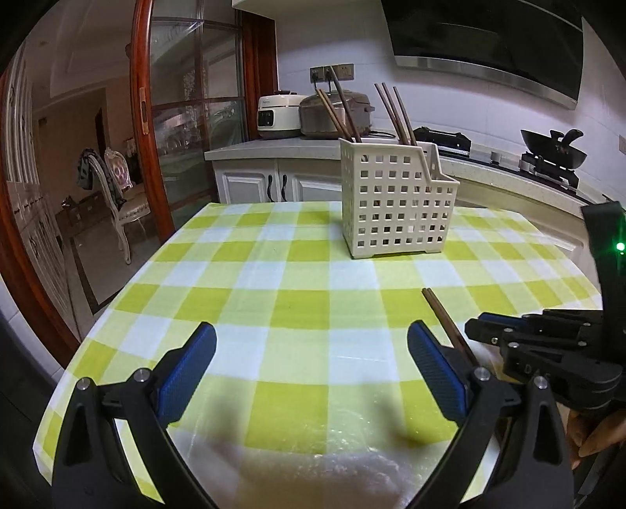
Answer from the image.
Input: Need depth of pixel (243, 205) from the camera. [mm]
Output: roughly 516 millimetres
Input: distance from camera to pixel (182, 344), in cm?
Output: roughly 20 centimetres
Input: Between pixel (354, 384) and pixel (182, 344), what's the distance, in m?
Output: roughly 0.16 metres
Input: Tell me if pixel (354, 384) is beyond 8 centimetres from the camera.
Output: yes
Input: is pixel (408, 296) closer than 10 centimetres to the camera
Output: no
